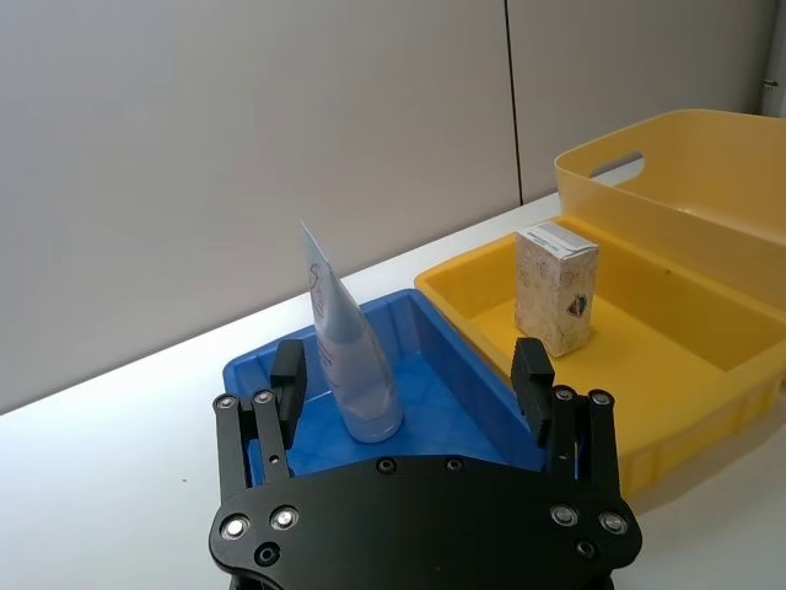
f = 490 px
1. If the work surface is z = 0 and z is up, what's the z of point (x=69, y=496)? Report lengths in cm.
0.0
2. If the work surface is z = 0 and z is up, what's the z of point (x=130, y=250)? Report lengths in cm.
11.8
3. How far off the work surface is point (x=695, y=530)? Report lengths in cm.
0.0
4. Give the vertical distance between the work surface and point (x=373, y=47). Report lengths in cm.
24.1
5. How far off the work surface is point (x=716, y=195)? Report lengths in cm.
4.6
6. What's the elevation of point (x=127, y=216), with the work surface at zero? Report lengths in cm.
15.1
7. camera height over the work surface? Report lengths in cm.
30.3
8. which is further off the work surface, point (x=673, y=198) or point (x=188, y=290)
point (x=188, y=290)
